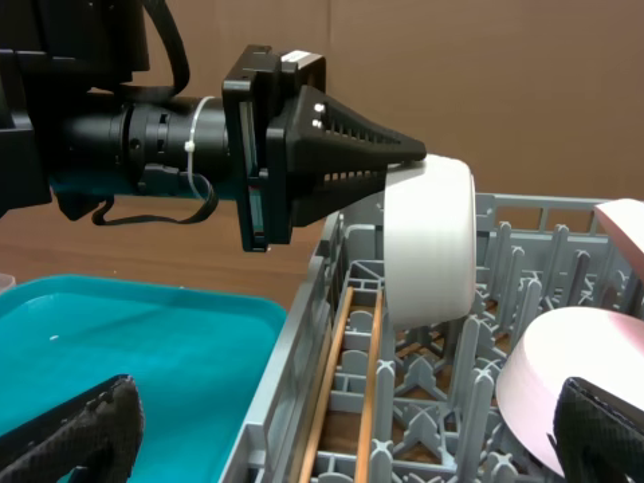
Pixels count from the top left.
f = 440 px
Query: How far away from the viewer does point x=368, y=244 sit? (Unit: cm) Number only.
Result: 48.7
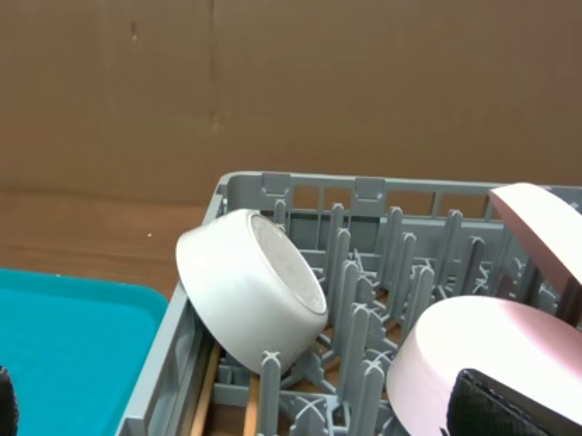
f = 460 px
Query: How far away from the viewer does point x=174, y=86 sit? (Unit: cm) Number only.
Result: 57.7
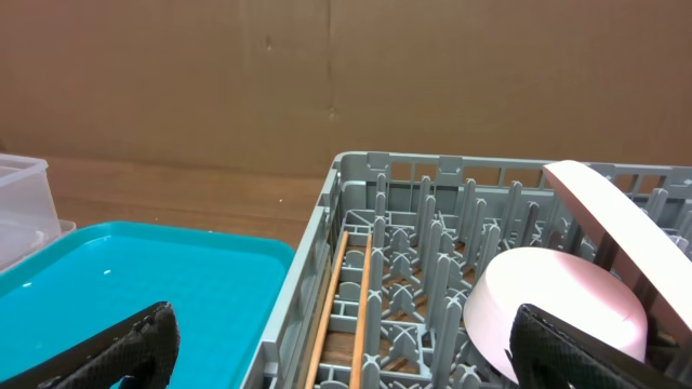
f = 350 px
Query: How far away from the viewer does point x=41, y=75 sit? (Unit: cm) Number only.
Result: 68.5
